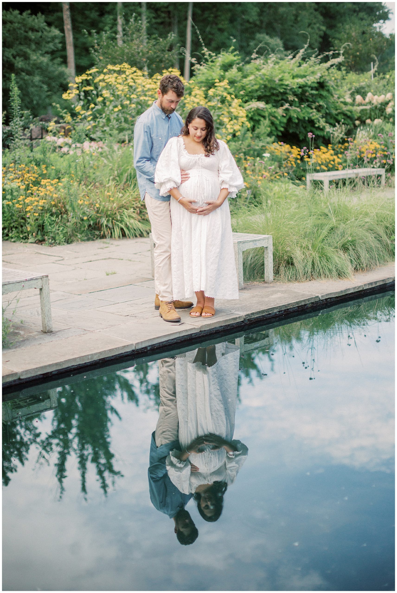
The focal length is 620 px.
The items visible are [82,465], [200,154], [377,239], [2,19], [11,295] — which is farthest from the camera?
[2,19]

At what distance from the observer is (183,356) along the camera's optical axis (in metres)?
4.56

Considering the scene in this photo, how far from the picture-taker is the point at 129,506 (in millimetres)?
2691

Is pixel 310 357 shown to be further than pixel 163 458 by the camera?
Yes

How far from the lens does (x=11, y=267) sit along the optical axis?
7031mm

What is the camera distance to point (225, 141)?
10.3 m

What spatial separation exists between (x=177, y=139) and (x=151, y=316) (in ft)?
4.75

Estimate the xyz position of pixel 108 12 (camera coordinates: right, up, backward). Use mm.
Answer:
(-4903, 15425, -33781)

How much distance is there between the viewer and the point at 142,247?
8195 mm

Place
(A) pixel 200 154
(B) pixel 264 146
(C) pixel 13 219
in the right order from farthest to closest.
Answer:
(B) pixel 264 146 > (C) pixel 13 219 > (A) pixel 200 154

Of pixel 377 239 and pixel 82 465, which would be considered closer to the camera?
pixel 82 465

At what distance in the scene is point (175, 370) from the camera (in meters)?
4.29

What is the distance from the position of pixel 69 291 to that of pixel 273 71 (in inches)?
324

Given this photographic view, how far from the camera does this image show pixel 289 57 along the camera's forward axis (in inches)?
531

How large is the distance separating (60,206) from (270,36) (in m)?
39.1

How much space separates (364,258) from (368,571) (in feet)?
15.9

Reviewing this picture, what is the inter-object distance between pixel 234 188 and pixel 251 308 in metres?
1.09

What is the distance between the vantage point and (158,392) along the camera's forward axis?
13.0 feet

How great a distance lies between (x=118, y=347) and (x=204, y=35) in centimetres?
3781

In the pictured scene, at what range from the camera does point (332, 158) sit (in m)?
10.5

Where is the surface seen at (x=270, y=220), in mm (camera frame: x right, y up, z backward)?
(765, 810, -6637)

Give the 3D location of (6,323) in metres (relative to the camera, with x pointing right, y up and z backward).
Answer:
(-1.42, -0.20, -4.59)

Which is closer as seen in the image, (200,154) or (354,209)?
(200,154)
